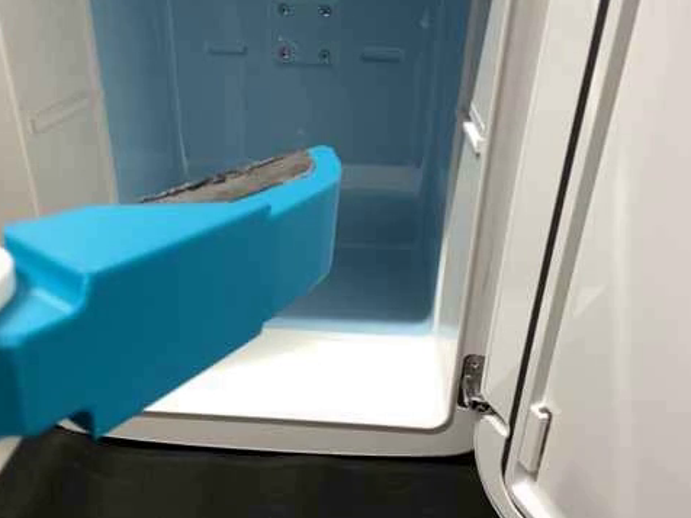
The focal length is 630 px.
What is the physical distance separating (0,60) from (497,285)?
0.787 ft

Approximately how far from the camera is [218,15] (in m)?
0.418

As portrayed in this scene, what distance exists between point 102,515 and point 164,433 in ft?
0.171

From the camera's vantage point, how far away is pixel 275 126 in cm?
45.5

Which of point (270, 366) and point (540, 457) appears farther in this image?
point (270, 366)

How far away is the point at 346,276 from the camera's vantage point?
0.470 metres

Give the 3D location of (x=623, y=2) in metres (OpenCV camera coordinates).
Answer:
(0.094, -0.087, 0.214)

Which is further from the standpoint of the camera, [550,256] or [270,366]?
[270,366]

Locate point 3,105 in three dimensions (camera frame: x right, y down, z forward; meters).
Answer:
(-0.150, -0.068, 0.278)

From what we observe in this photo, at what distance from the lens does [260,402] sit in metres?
0.361

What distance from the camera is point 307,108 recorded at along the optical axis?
44.9cm

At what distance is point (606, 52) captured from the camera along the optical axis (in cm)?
22.3

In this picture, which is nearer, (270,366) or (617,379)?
(617,379)

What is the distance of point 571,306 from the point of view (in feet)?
0.842

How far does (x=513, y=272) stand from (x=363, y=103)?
21.0cm

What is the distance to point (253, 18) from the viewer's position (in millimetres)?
420

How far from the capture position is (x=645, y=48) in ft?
0.694

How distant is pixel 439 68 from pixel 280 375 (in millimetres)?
228

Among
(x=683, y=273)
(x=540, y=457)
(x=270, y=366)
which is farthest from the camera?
(x=270, y=366)

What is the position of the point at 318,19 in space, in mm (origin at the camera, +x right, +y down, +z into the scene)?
(-18, -160, 420)

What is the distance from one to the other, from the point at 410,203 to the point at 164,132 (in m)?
0.186

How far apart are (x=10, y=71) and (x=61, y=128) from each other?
4.5cm

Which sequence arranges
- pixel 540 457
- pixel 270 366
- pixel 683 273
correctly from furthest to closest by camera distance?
pixel 270 366
pixel 540 457
pixel 683 273
